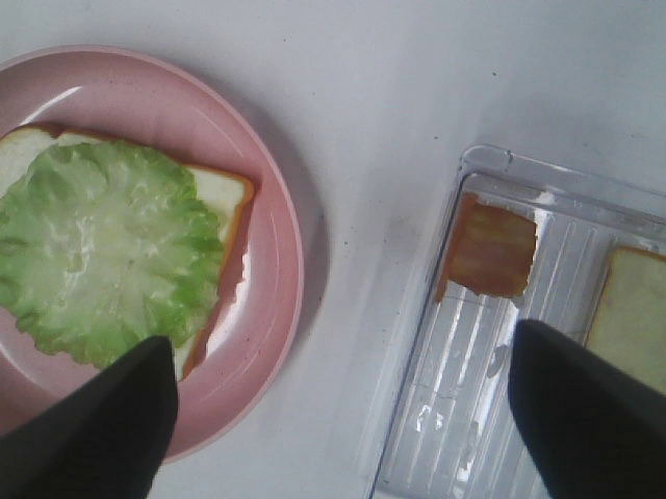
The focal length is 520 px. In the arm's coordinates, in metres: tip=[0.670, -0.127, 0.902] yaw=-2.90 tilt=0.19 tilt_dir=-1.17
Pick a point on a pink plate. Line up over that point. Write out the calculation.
Pink plate: pixel (119, 93)
Going straight down, the gripper lands at: (335, 236)
Offset right in the image ≈ -0.115 m
Offset up in the image ≈ 0.074 m
Image right, in the arm's axes = (cos(yaw), sin(yaw)) = (cos(-2.90), sin(-2.90)) = (-0.971, -0.239)
Image up, in the arm's axes = (-sin(yaw), cos(yaw)) = (0.239, -0.971)
Move = offset right · image right + offset up · image up = -0.115 · (-0.971, -0.239) + 0.074 · (0.239, -0.971) = (0.129, -0.044) m
New position = tip + move = (0.670, -0.127) + (0.129, -0.044) = (0.799, -0.171) m
Length of the move = √(0.129² + (-0.044)²) = 0.136 m
Lined up to begin with (within 0.02 m)? 0.136 ≥ 0.02, so no
